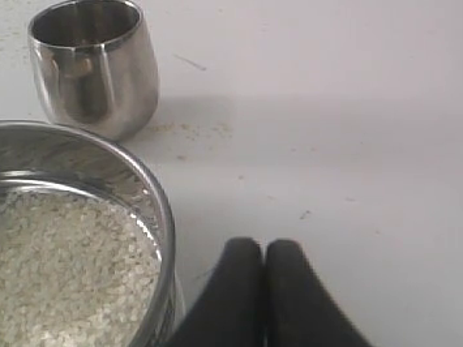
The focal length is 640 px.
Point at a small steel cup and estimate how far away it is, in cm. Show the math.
Pixel: (95, 72)
Endpoints: (35, 81), (154, 57)
Apparent size = √((154 - 35)² + (81 - 57)²) = 121 px
Real size ≈ 7.0 cm
Depth = focal length × real size / apparent size = 640 × 7.0 / 121 = 37.0 cm
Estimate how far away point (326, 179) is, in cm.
37.2
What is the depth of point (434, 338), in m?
0.29
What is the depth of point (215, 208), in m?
0.36
